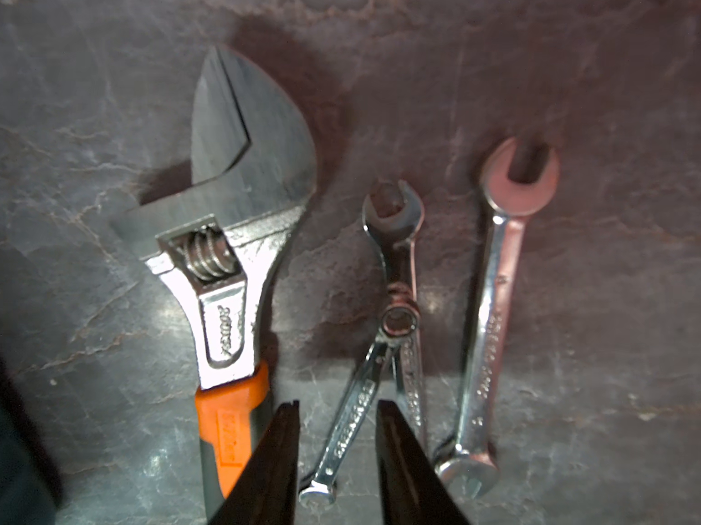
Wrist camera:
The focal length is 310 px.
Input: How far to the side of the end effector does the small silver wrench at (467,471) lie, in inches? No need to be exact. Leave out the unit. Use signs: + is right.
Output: +2
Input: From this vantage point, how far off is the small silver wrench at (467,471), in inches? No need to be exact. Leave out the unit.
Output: 5
